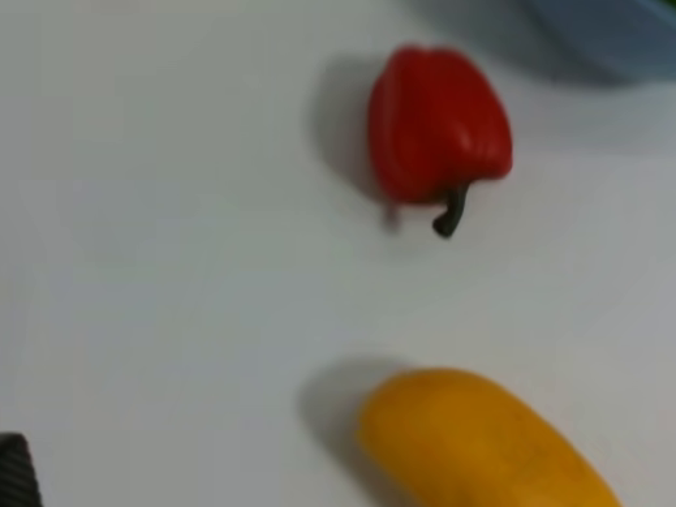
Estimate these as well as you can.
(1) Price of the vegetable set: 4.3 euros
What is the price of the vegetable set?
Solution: 4.3 euros
(2) Guess how far the mango at column 492, row 472 is from the lens. Answer in cm.
Solution: 30.2 cm
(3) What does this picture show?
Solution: It shows a red pepper and a rounded orange-yellow object on a pale surface, with part of a blue-grey container at the top right.
(4) I'm wondering how far the mango at column 492, row 472 is from point column 108, row 248. Answer in cm.
Solution: 18.5 cm
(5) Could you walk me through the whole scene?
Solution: A red bell pepper with a dark stem lies on a pale, whitish surface, and a smooth orange-yellow item that looks like a fruit or vegetable is partly in view at the bottom. The edge of a light blue-grey container shows in the top right corner, and a dark object pokes in at the lower left. The picture is a little blurry.
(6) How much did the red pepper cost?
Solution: I can't tell its price from the photo.
